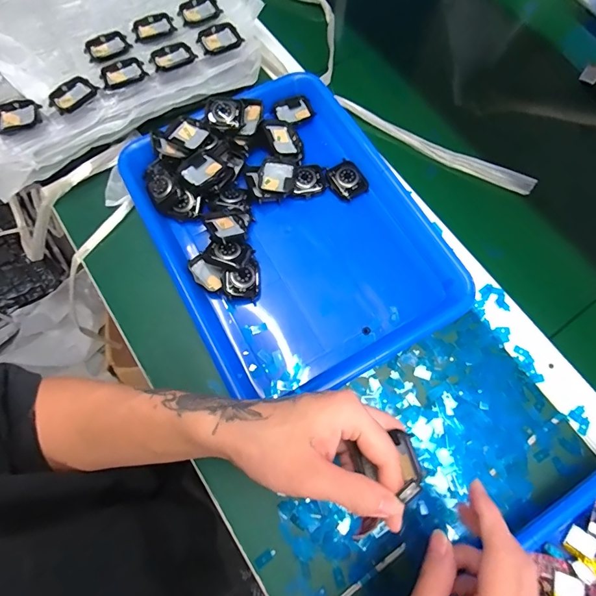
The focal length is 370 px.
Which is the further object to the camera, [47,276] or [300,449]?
[47,276]

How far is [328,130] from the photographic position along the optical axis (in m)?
0.433

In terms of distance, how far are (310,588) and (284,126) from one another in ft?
1.451

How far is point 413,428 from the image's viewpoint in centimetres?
33.9

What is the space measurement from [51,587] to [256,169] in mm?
379

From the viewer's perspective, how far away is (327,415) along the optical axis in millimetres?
234

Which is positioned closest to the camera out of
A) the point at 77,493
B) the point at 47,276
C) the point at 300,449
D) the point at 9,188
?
the point at 300,449

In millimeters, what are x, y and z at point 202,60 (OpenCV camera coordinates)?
(-105, -262, 413)

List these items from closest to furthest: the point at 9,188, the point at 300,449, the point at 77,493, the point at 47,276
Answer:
1. the point at 300,449
2. the point at 77,493
3. the point at 9,188
4. the point at 47,276

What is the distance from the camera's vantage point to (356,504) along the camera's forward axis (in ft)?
0.723

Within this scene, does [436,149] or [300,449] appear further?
[436,149]

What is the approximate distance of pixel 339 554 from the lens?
0.311 m

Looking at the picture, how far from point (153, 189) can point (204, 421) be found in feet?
0.864

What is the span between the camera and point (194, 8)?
42.8 centimetres

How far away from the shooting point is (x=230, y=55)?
1.371ft

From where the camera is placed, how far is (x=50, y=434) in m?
0.293

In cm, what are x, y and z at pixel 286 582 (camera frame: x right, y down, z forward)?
(-0.9, 23.2, 30.5)

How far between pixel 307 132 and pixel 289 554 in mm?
420

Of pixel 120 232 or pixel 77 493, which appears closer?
pixel 77 493

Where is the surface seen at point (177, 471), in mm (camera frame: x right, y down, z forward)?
(-140, 201, 434)

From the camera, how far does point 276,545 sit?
31.3 cm

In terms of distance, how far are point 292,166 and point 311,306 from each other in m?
0.154

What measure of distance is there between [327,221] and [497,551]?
0.309 metres
